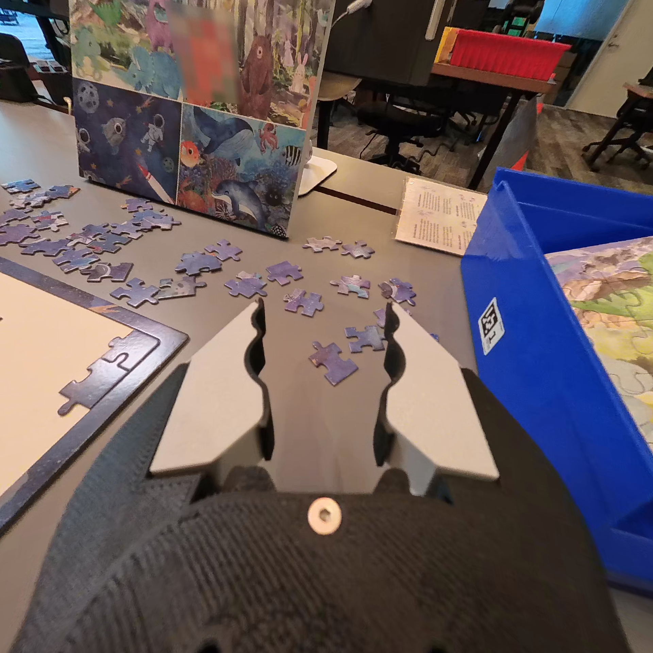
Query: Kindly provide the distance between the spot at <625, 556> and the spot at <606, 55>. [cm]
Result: Roughly 725.1 centimetres in a straight line.
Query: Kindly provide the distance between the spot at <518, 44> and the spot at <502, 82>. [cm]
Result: Roughly 11.0 centimetres in a straight line.
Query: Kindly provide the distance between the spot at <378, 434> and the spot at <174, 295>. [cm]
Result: Roughly 21.7 centimetres in a straight line.
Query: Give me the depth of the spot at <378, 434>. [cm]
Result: Somewhere near 14.4 centimetres.
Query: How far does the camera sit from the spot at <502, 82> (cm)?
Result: 113.0 centimetres or so.
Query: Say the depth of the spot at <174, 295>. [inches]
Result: It's about 10.0 inches away.
